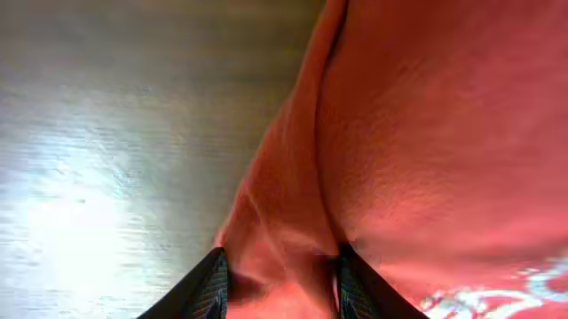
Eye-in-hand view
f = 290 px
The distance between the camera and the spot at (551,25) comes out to 8.0 cm.
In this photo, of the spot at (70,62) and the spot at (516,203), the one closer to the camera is the spot at (70,62).
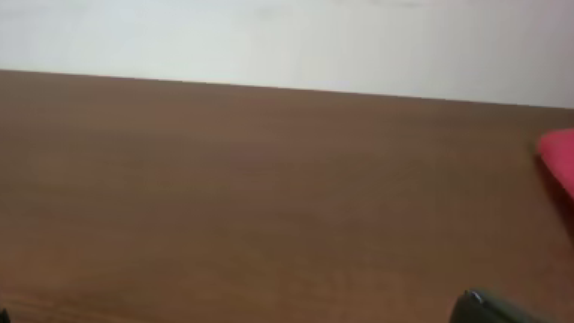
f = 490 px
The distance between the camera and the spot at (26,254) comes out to 34.3 cm.
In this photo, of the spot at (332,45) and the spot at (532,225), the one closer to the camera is the spot at (532,225).
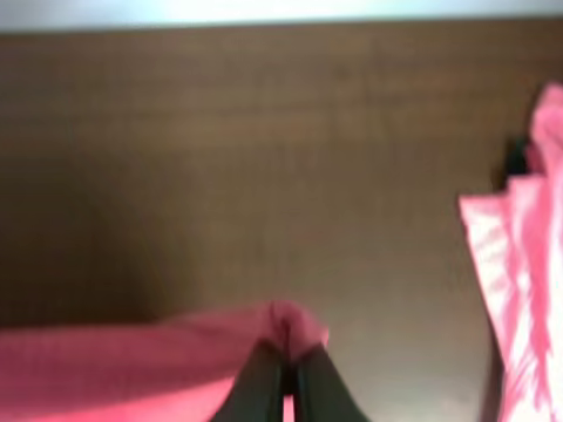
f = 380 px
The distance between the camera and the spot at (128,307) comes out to 37.3 cm.
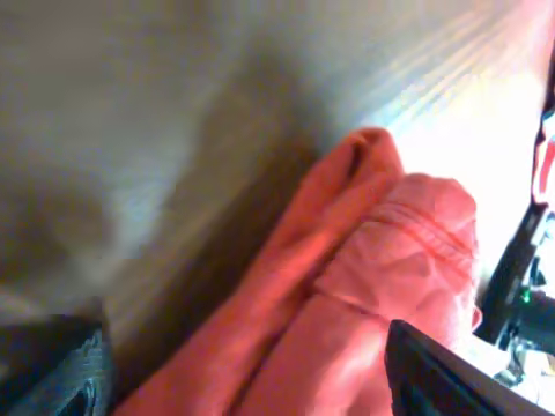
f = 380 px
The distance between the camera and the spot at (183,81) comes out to 9.8 cm.
